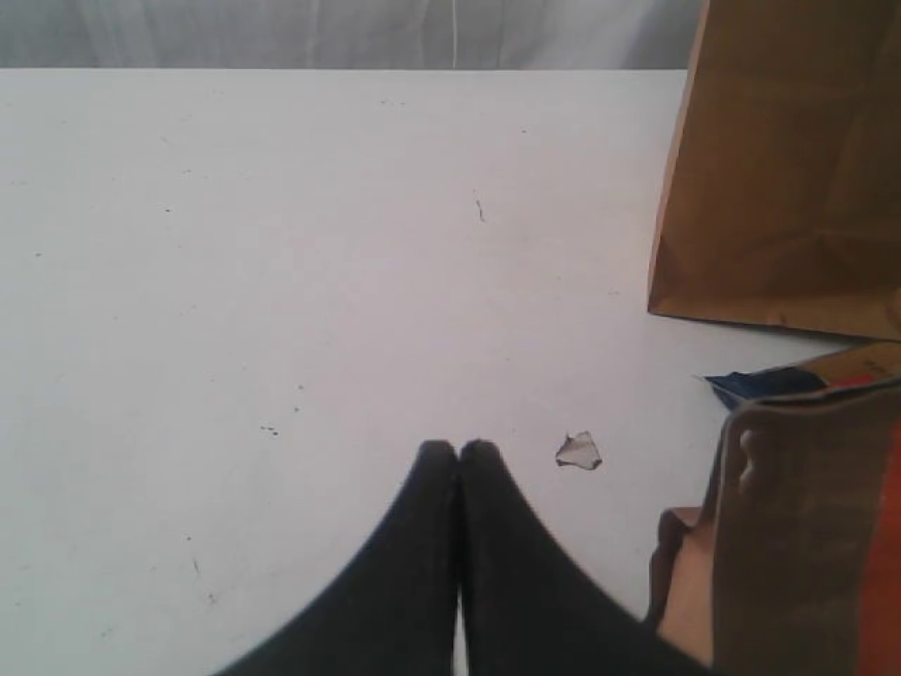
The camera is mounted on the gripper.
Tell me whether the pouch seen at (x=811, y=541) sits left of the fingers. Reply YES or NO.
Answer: NO
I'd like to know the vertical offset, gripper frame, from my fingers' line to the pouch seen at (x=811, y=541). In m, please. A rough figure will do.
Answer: down by 0.02
